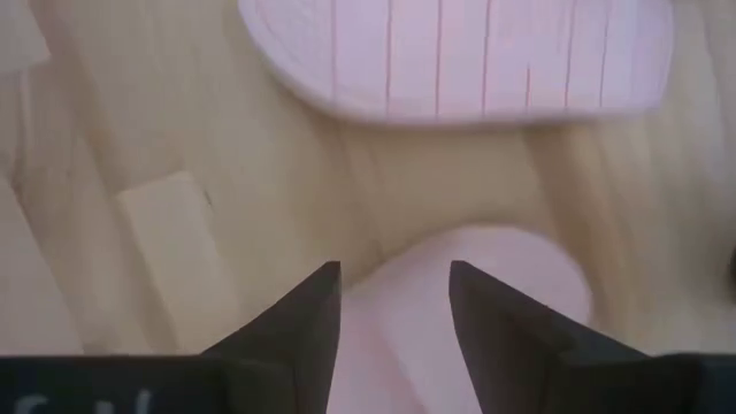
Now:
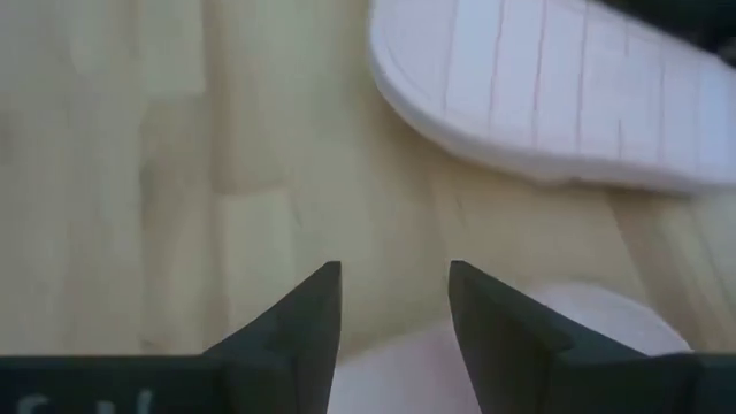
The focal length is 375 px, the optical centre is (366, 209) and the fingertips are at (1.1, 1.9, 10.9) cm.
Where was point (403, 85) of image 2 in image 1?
[287, 64]
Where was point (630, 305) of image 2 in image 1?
[540, 244]
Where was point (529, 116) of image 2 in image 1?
[431, 85]
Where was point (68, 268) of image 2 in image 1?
out of view
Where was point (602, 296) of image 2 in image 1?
[513, 240]
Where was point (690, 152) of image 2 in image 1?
[597, 85]
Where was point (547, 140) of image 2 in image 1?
[451, 108]
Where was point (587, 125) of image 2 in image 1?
[493, 82]
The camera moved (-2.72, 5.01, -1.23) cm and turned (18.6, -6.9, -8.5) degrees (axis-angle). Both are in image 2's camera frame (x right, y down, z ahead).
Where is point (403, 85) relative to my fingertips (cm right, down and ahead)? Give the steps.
In image 1: (287, 64)
Lens distortion: small
Corrected for the turn = (287, 64) rotated by (-18.6, 6.9, 8.5) degrees = (349, 187)
Disparity in y = 187 − 85 = 102 px
Pixels from centre = 187 − 209 = -22 px
Depth = (focal length × move down − pixels from centre × move ahead) ÷ disparity = (375 × 5.01 − (-22) × (-1.23)) ÷ 102 = (1878.75 − 27.06) ÷ 102 = 1851.69 ÷ 102 = 18.2 cm
Right of the camera = (x − centre x) × depth ÷ focal length = (403 − 366) × 18.2 ÷ 375 = 1.8 cm
Down from the camera = (y − centre y) × depth ÷ focal length = (85 − 209) × 18.2 ÷ 375 = -6.0 cm
From the fingertips = (right, down, depth) − fingertips = (1.8, -6.0, 18.2) − (1.1, 1.9, 10.9) = (0.7, -7.9, 7.3) cm
Is that point where the fingertips would close? no
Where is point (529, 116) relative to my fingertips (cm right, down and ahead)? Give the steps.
In image 1: (431, 85)
Lens distortion: small
Corrected for the turn = (431, 85) rotated by (-18.6, 6.9, 8.5) degrees = (483, 223)
Disparity in y = 223 − 116 = 107 px
Pixels from centre = 223 − 209 = 14 px
Depth = (focal length × move down − pixels from centre × move ahead) ÷ disparity = (375 × 5.01 − 14 × (-1.23)) ÷ 107 = (1878.75 − (-17.22)) ÷ 107 = 1895.97 ÷ 107 = 17.7 cm
Right of the camera = (x − centre x) × depth ÷ focal length = (529 − 366) × 17.7 ÷ 375 = 7.7 cm
Down from the camera = (y − centre y) × depth ÷ focal length = (116 − 209) × 17.7 ÷ 375 = -4.4 cm
From the fingertips = (right, down, depth) − fingertips = (7.7, -4.4, 17.7) − (1.1, 1.9, 10.9) = (6.6, -6.3, 6.8) cm
Is that point where the fingertips would close? no
